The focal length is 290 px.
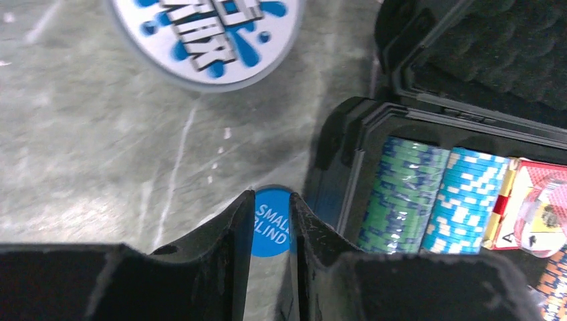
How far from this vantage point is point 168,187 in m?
0.172

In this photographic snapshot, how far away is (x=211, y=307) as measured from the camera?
6.5cm

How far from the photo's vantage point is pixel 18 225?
15.0 centimetres

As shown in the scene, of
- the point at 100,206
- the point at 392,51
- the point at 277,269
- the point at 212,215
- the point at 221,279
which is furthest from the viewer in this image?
the point at 277,269

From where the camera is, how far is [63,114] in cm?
14.4

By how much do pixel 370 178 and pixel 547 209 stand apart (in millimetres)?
151

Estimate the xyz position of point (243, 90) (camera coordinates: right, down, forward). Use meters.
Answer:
(-0.023, -0.043, 0.172)

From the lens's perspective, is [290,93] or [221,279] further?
[290,93]

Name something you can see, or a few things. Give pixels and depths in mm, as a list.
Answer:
- case (347,134): 157 mm

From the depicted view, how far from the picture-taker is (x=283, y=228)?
0.659ft

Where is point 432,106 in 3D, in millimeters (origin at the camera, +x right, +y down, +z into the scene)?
(83, -31, 159)

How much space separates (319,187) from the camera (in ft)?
0.600

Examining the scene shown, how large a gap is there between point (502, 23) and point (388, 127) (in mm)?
71

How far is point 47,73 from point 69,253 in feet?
0.476

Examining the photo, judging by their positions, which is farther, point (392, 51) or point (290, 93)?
point (290, 93)

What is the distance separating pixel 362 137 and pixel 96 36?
0.463ft

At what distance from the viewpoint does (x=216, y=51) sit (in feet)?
0.313

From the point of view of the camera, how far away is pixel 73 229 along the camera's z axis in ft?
0.525
